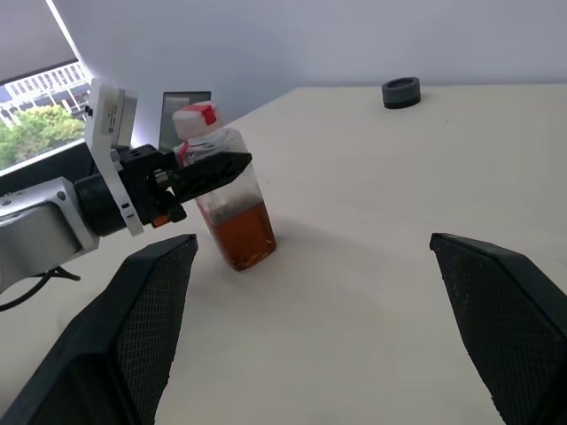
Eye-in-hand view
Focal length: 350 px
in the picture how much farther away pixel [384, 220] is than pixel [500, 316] I'd say 29.4 centimeters.
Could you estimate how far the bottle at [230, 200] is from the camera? Roughly 31.0 centimeters.
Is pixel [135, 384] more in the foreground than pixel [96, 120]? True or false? True
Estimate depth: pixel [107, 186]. That's 25.7 centimeters.
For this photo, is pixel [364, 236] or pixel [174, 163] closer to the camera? The nearer one is pixel [174, 163].
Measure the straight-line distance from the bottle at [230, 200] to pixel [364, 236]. About 14.3 centimeters.
